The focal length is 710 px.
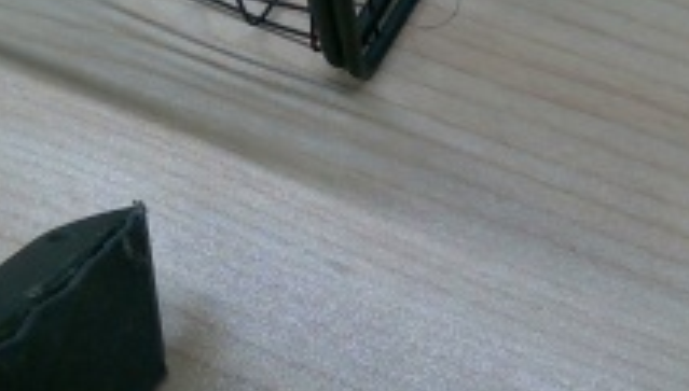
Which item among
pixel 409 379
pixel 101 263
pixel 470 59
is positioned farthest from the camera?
pixel 470 59

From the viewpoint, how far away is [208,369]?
0.325ft

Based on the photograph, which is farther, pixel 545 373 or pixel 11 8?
pixel 11 8

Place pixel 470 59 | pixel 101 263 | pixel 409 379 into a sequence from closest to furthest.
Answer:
pixel 101 263 → pixel 409 379 → pixel 470 59

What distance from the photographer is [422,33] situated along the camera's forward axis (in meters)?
0.120

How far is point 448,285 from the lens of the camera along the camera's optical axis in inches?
3.93

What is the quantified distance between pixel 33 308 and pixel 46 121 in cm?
6.3

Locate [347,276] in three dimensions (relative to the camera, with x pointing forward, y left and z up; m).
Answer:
(0.102, -0.001, -0.012)

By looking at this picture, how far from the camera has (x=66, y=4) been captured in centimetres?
13.2

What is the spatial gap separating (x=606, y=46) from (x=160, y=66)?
0.076m

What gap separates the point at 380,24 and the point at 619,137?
0.145 feet

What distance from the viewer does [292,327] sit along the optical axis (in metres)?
0.100

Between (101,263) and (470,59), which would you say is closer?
(101,263)

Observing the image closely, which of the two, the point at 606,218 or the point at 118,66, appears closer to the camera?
the point at 606,218

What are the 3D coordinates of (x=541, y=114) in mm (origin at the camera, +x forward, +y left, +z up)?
(110, -32, 13)

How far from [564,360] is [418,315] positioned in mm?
21

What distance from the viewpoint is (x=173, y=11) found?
128 mm

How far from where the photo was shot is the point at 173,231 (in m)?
0.109

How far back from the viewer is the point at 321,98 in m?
0.116

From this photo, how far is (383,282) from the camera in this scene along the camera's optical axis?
3.99 inches

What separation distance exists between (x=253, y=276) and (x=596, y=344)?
4.9cm

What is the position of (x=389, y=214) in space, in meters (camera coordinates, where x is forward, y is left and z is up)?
(0.106, -0.007, -0.003)

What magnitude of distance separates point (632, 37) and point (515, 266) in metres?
0.047
